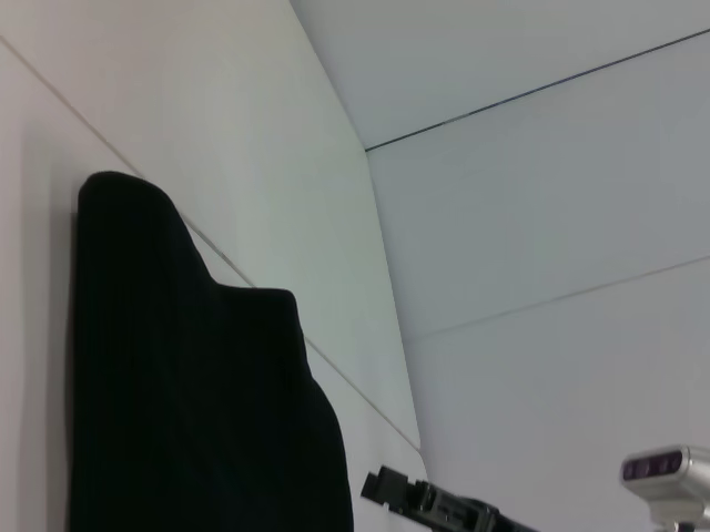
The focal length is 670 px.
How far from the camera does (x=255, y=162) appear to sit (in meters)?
0.626

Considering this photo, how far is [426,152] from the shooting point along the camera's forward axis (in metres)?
1.183

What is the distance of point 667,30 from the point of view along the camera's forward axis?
41.93 inches

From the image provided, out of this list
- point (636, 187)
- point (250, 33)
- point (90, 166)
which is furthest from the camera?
point (636, 187)

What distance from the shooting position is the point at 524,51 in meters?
1.080

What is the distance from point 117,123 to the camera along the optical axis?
403 mm

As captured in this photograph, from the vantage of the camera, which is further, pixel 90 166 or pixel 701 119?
pixel 701 119

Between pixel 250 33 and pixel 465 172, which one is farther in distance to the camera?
pixel 465 172

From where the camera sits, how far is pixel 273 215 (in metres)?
0.631

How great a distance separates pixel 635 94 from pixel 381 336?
566 mm

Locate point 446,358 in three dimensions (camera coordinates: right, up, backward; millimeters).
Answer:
(149, -133, -1017)

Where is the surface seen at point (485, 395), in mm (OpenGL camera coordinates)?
(198, -180, -972)

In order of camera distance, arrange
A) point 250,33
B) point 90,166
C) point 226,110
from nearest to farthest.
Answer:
point 90,166, point 226,110, point 250,33

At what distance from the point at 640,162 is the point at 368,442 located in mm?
620

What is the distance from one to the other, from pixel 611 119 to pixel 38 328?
0.989 m

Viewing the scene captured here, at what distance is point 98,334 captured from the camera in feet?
1.027

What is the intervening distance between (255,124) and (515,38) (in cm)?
57.7

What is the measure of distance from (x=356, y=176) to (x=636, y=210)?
421 mm

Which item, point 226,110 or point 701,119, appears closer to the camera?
point 226,110

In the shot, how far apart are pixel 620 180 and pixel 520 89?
23.7 cm

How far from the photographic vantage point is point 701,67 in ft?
3.429

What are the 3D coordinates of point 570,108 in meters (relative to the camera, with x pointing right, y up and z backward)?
(0.362, 0.264, -1.106)

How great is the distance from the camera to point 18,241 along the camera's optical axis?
0.957ft
